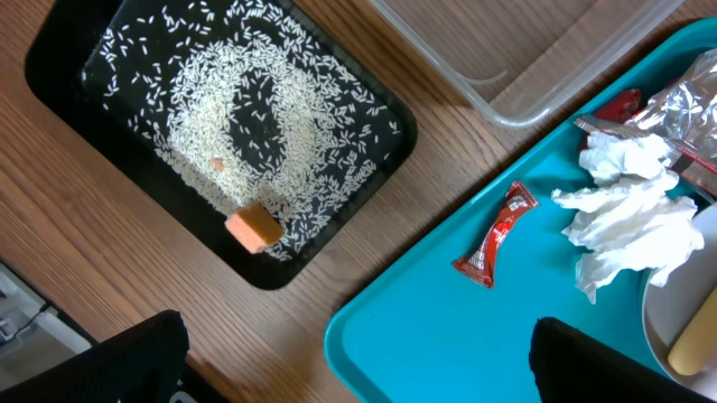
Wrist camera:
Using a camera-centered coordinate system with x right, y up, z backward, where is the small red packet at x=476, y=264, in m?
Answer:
0.093, -0.049, -0.288
